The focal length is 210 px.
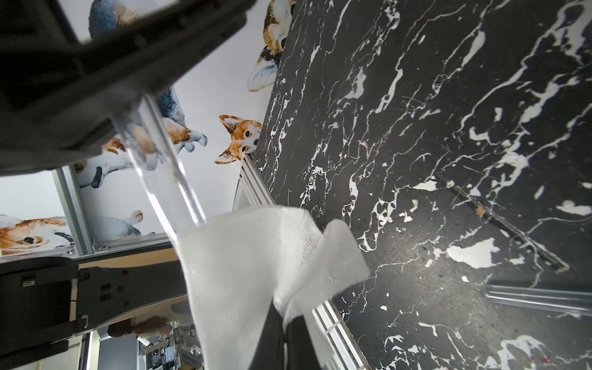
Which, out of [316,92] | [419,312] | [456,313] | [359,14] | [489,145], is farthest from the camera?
[316,92]

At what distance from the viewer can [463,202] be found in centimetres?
20.7

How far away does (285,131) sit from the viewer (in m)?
0.450

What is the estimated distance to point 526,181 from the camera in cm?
17.2

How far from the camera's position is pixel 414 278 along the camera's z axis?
0.814ft

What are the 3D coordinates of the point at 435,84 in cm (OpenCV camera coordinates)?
(15.9, -10.3, 22.1)

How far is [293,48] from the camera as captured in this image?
0.417 metres

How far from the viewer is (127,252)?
592 millimetres

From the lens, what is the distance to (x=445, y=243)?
0.723 feet

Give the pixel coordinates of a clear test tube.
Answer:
(166, 179)

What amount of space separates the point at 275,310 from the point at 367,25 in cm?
34.2

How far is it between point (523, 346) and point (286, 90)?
0.464 meters

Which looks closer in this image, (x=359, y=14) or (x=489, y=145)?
(x=489, y=145)

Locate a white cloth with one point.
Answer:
[256,256]

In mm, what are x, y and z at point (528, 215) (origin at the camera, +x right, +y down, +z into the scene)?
(201, 21, 172)

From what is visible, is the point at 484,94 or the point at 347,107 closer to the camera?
the point at 484,94

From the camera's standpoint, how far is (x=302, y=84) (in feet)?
1.313

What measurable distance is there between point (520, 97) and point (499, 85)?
1.9cm

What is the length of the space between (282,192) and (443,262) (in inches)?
12.40
